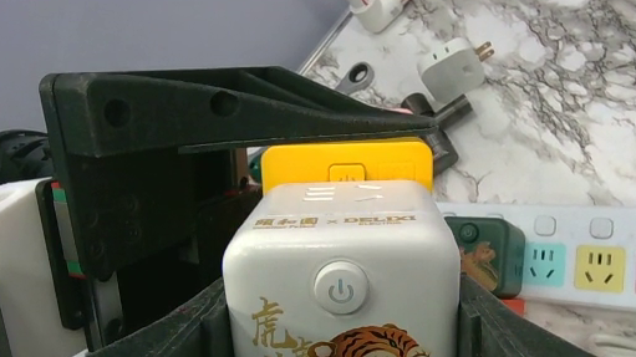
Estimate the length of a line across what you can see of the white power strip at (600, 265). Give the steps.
Real size ≈ 7.6 cm
Endpoints: (600, 306), (602, 207)
Size in pixels = √((602 − 600)² + (306 − 207)²) = 99 px
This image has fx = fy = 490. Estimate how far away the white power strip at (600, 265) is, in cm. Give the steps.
Distance from the camera = focal length × real size / size in pixels = 490 × 7.6 / 99 = 37.6 cm
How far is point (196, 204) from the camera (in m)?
0.186
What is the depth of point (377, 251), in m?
0.112
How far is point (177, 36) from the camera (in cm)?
57.4
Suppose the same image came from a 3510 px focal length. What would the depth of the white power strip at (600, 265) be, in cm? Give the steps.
Distance from the camera = focal length × real size / size in pixels = 3510 × 7.6 / 99 = 269.5 cm
